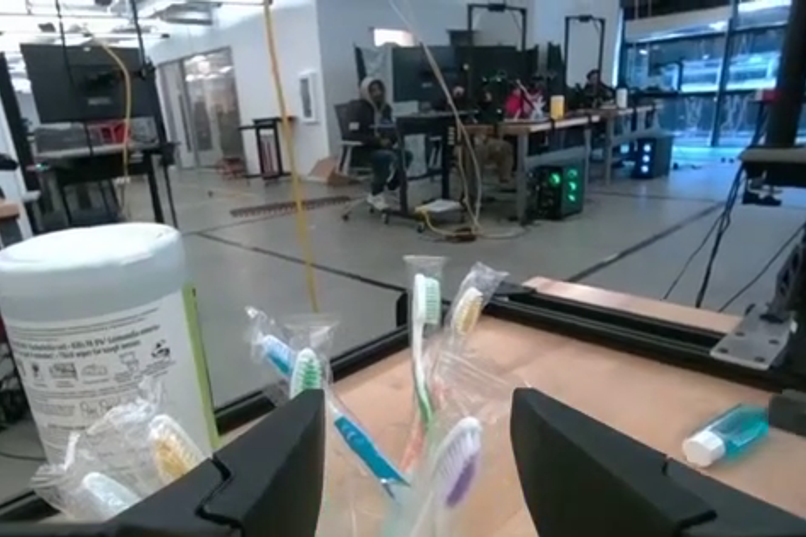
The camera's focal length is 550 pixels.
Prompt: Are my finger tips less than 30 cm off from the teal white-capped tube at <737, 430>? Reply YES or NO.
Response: NO.

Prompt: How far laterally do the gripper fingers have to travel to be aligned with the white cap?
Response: 25.0 cm right.

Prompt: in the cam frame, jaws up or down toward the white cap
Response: Down.

